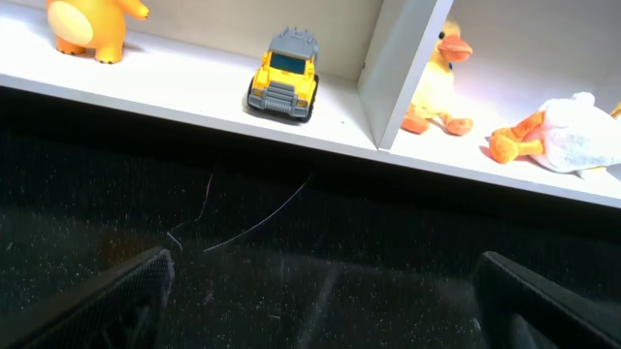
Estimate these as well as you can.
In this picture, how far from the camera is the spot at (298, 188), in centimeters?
Approx. 37.7 centimeters.

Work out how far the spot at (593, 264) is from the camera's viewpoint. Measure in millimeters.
Approx. 387 millimeters.

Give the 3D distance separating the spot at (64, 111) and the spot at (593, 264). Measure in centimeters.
Approx. 68.9 centimeters.

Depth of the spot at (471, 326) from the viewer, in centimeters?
Approx. 27.5 centimeters.

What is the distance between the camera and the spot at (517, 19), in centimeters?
Approx. 36.8 centimeters.

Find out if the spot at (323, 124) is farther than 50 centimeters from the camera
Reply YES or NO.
NO.

